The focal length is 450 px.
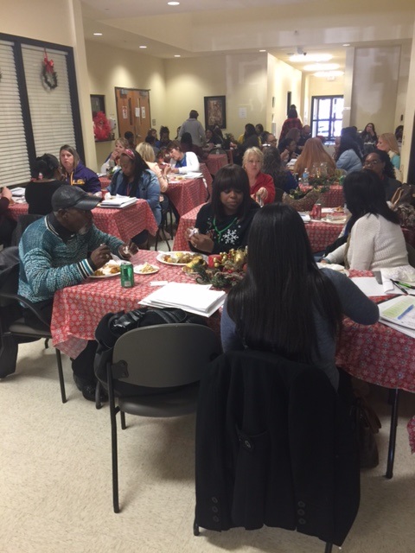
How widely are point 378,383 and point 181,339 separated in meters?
0.82

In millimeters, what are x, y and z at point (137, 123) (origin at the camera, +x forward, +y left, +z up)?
(10242, 1593, 3450)

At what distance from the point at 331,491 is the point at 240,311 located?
0.63 metres

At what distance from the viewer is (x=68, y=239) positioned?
240cm

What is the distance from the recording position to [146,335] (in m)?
1.59

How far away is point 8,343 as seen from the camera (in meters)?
2.68

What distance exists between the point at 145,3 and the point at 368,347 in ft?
18.5

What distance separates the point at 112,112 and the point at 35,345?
7087 millimetres

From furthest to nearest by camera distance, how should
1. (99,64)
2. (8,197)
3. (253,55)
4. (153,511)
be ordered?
(253,55) → (99,64) → (8,197) → (153,511)

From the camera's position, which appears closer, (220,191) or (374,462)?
(374,462)

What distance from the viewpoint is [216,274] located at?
7.09 feet

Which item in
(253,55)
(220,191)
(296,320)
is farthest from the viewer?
(253,55)

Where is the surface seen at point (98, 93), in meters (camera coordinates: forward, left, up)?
(8.67, 2.09, 3.50)

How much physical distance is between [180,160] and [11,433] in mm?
5053

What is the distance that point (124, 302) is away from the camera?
81.8 inches

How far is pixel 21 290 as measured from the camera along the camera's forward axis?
96.7 inches

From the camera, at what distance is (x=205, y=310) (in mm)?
1903

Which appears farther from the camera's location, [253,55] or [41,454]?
[253,55]

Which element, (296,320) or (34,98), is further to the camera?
(34,98)

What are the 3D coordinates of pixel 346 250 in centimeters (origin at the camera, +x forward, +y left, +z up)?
(264, -81, 15)

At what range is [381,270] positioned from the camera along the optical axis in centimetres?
224

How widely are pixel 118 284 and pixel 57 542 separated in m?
1.10

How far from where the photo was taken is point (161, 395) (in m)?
1.83
